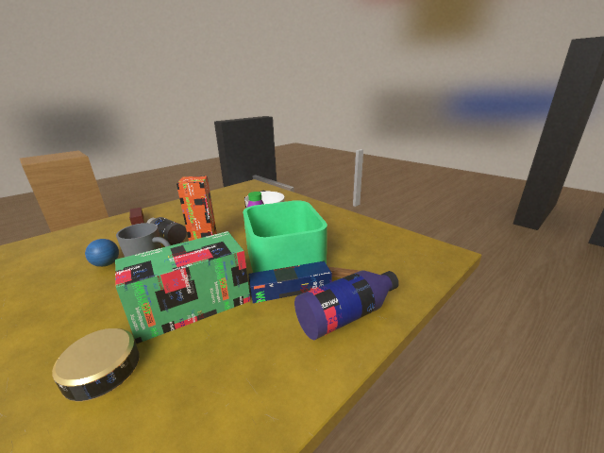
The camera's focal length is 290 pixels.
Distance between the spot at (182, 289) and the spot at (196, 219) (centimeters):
21.4
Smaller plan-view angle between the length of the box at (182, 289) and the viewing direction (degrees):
60
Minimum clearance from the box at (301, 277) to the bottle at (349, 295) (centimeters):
3.4
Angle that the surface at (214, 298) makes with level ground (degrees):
90
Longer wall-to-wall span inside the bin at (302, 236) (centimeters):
14.8
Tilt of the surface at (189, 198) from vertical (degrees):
0
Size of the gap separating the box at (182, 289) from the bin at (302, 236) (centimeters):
3.1
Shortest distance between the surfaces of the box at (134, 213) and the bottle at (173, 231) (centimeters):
6.6
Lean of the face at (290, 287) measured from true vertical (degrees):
0
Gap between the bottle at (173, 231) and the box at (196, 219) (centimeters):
3.8
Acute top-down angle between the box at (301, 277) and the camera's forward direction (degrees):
76
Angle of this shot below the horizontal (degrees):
26
